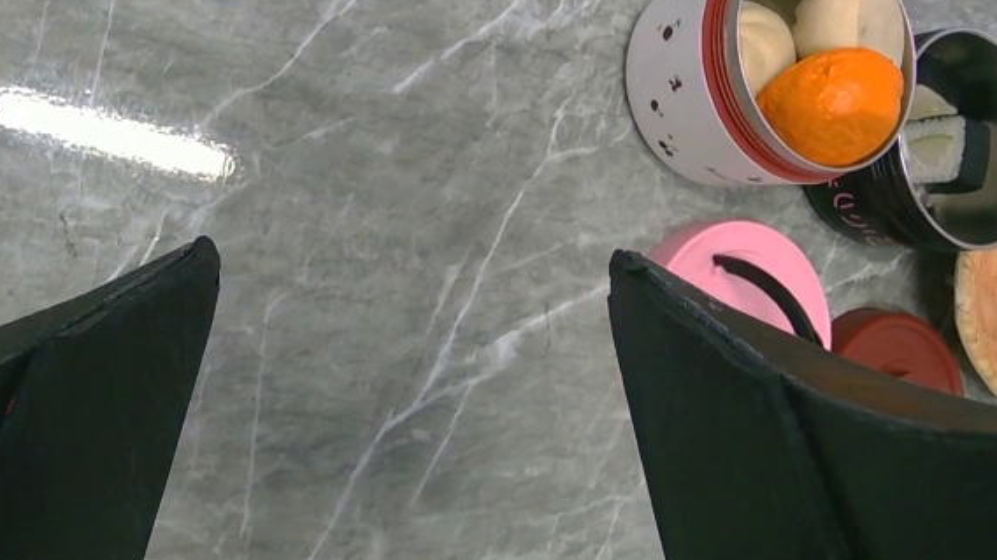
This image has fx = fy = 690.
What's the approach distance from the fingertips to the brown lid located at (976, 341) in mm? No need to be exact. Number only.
100
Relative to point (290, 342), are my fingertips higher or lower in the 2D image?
higher
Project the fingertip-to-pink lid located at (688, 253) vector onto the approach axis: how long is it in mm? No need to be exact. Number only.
110
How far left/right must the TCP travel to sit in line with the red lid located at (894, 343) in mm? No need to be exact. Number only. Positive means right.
268
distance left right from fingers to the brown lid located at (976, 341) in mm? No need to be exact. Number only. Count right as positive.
315
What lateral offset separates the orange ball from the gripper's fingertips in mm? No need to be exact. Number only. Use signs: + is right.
168
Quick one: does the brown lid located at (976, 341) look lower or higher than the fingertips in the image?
lower
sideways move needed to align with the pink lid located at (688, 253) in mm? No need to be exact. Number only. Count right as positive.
130
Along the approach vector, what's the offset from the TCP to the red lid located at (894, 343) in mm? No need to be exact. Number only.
100
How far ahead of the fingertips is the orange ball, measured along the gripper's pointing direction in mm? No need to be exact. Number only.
125
